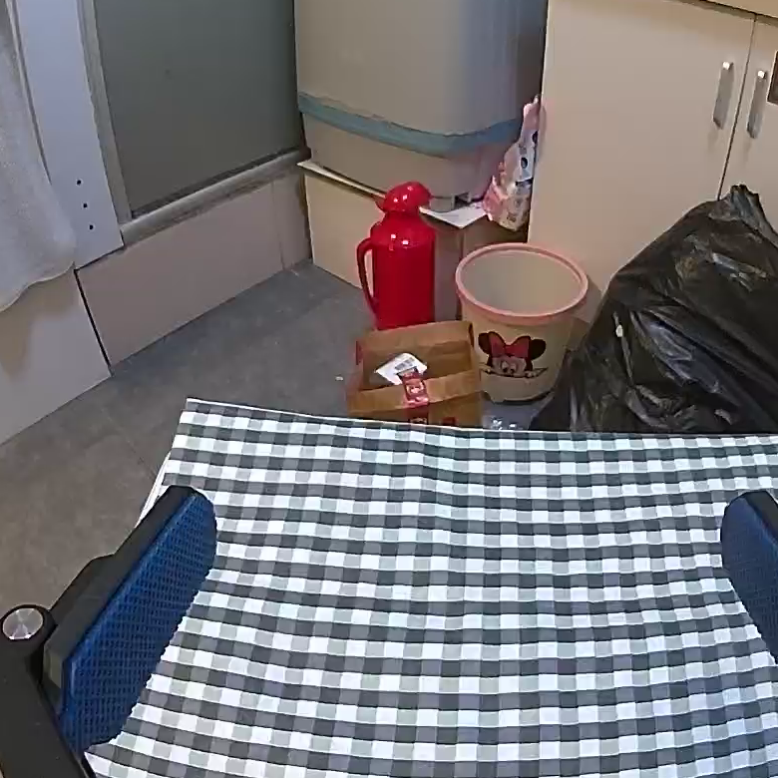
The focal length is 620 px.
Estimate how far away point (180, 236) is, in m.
1.212
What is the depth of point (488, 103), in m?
1.066
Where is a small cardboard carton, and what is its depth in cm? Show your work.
Pixel: (443, 398)
Edges: (353, 374), (479, 374)
Apparent span = 479 - 353 = 126 px
True span ≈ 17.8 cm
Depth = focal length * true span / apparent span = 620 * 17.8 / 126 = 87.6 cm
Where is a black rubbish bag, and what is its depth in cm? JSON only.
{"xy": [703, 339], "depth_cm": 85.3}
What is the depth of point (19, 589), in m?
0.748
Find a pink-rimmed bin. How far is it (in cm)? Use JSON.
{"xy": [521, 294], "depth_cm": 115.5}
